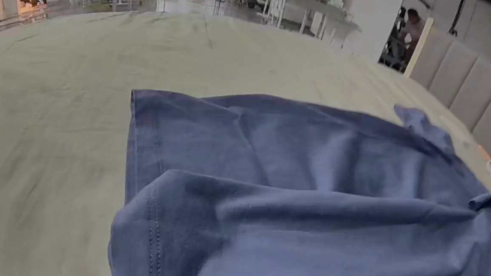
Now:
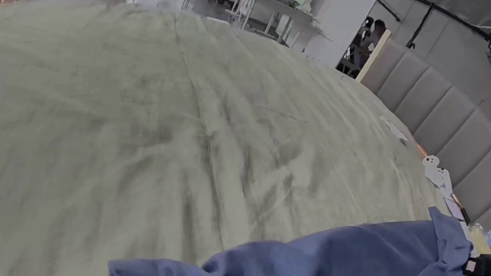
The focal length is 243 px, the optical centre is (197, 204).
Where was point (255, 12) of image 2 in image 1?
[288, 13]
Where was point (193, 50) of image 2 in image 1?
[230, 54]
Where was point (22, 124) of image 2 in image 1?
[6, 177]
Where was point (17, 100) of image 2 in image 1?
[6, 141]
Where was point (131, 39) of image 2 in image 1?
[154, 48]
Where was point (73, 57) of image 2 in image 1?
[82, 76]
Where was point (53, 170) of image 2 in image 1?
[34, 254]
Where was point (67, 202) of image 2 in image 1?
out of view
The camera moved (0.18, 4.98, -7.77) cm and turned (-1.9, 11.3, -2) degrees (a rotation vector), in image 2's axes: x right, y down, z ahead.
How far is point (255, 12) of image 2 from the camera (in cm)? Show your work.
Same point in image 1: (288, 13)
Lens distortion: too large to triangulate
Depth ~ 424.4 cm
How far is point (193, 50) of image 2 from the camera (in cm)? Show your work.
Same point in image 1: (230, 54)
Lens distortion: too large to triangulate
Depth ~ 44.0 cm
